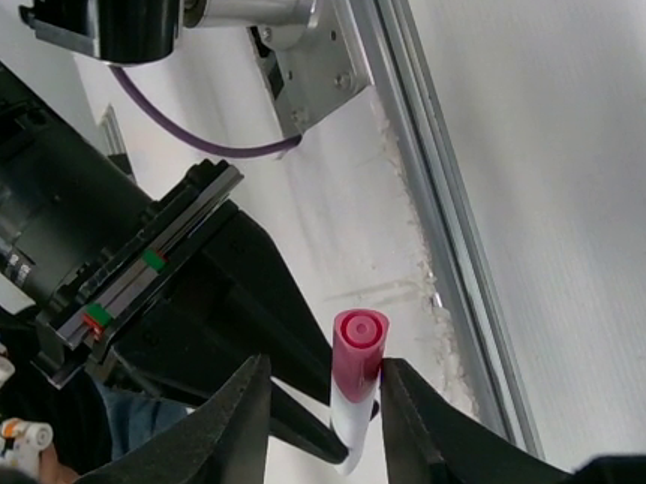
Query: Distance from pixel column 421, row 277 to pixel column 499, row 483?
A: 653 millimeters
B: 313 millimeters
C: 217 millimeters
D: 452 millimeters
Result: B: 313 millimeters
Query: Depth of pixel column 499, row 483 from the viewer?
A: 67 millimeters
B: 126 millimeters
Result: A: 67 millimeters
Query: At what distance from the camera does pixel column 421, row 277 appear?
A: 377 millimeters
B: 177 millimeters
Result: A: 377 millimeters
Query: From where this photo was taken, how far away is pixel column 361, row 465?
A: 496 millimeters
B: 725 millimeters
C: 1549 millimeters
D: 1059 millimeters
Result: A: 496 millimeters
Query: Estimate the distance that separates pixel column 361, row 465 and pixel column 507, row 188.
A: 107 millimeters
B: 177 millimeters
C: 294 millimeters
Result: C: 294 millimeters
Query: Compare the depth of pixel column 225, row 396 and pixel column 507, row 188. Which is farther?
A: pixel column 507, row 188
B: pixel column 225, row 396
Result: A: pixel column 507, row 188
Query: Find which of pixel column 361, row 21 and pixel column 498, row 469 lies farther from the camera.
A: pixel column 498, row 469
B: pixel column 361, row 21
Result: B: pixel column 361, row 21
